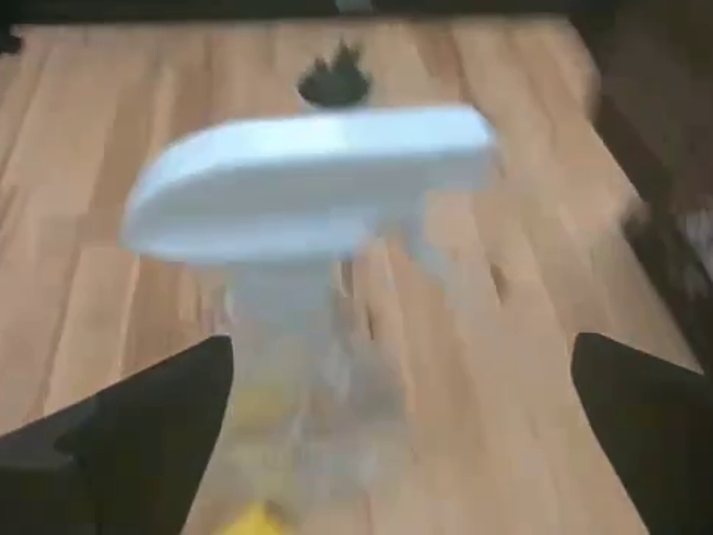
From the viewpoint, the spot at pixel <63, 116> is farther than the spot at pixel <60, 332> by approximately 14 cm.
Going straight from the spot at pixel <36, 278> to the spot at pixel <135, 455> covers 40 cm.
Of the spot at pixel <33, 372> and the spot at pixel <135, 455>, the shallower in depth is the spot at pixel <135, 455>.
